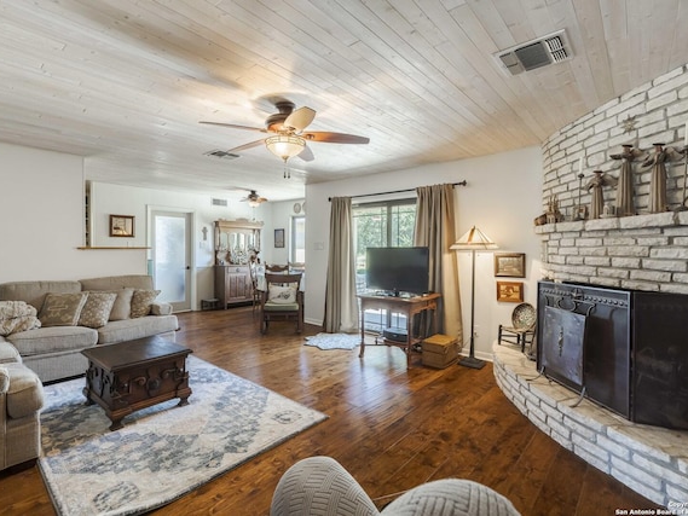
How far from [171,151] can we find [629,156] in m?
4.24

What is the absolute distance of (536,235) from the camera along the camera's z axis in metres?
3.87

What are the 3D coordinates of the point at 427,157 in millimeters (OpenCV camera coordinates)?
(1006, -1218, 4322)

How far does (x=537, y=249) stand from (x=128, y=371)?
4004 millimetres

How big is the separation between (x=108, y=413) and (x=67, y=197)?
9.51 feet

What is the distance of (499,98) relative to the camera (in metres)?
2.66

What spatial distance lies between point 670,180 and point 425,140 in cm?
196

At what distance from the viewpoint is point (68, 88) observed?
2403 mm

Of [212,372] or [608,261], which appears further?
[212,372]

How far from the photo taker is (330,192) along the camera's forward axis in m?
5.77

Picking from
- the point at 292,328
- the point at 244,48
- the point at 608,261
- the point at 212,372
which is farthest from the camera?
the point at 292,328

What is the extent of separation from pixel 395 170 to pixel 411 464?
3.78m

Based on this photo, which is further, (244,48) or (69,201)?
(69,201)

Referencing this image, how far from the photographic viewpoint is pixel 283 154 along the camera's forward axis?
2.67 m

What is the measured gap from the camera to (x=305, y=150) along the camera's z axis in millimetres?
3096

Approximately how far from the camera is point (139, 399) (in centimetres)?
264

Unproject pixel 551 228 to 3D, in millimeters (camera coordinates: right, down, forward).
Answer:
(1838, -257, 3195)

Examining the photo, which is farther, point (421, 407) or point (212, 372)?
point (212, 372)

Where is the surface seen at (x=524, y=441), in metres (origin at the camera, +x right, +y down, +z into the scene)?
(1.23, 1.26, 2.46)

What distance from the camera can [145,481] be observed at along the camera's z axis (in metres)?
1.93

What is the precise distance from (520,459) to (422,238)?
9.23ft

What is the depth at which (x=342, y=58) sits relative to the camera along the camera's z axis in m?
2.07

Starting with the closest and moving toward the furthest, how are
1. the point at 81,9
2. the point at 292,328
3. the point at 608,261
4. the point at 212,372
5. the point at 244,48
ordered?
the point at 81,9 → the point at 244,48 → the point at 608,261 → the point at 212,372 → the point at 292,328
